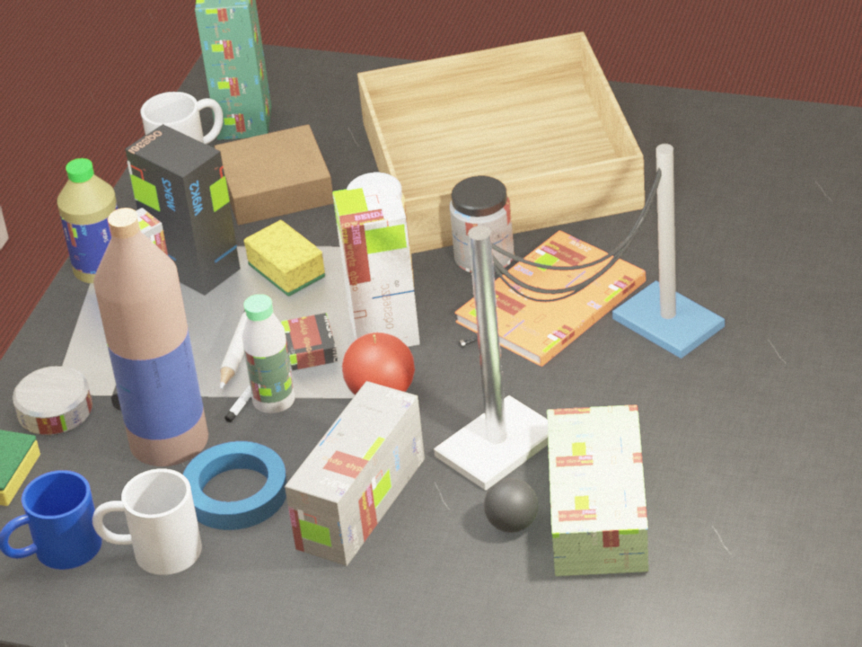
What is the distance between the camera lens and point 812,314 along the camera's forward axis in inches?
106.58

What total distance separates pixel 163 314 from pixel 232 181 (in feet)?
1.571

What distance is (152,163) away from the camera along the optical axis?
107.69 inches

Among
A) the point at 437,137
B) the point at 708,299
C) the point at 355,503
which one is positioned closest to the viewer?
the point at 355,503

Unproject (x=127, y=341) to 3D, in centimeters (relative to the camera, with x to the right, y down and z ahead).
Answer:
(-31.8, 1.8, 248.5)

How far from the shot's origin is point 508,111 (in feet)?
10.026

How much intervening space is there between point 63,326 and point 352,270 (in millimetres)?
389

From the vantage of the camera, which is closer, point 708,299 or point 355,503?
point 355,503

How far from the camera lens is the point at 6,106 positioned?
4569 mm

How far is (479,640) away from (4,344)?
6.048 feet

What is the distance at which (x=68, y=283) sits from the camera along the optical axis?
9.388ft

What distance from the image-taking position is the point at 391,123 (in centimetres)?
305.7

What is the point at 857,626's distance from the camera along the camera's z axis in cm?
234.1

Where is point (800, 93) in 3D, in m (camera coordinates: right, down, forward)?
(0.685, -0.427, 4.391)

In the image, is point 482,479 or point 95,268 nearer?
point 482,479

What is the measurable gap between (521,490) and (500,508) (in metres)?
0.029

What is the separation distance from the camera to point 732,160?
2.943 metres
